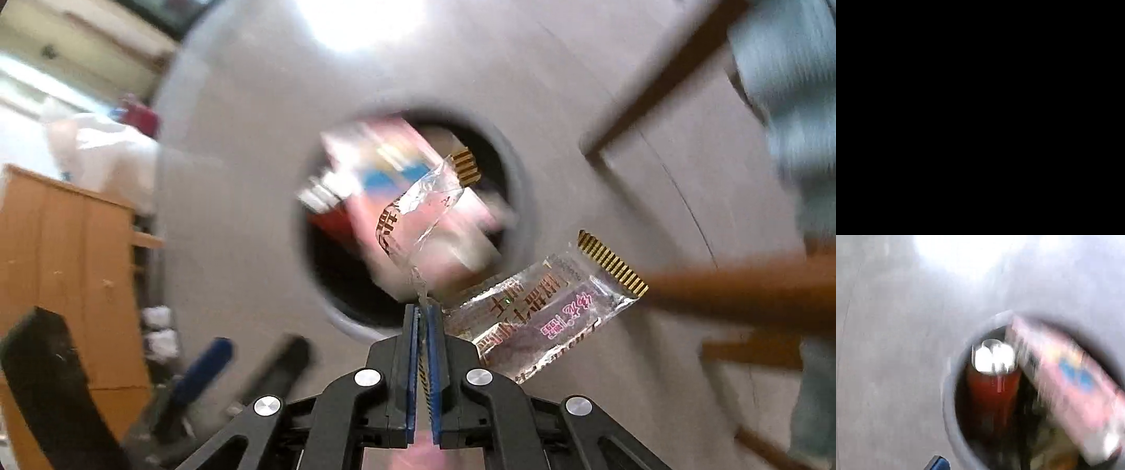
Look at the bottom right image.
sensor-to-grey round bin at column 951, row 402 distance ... 27 cm
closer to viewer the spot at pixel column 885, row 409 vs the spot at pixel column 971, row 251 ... the spot at pixel column 885, row 409
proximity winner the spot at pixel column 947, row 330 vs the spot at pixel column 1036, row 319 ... the spot at pixel column 1036, row 319
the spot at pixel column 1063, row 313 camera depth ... 63 cm
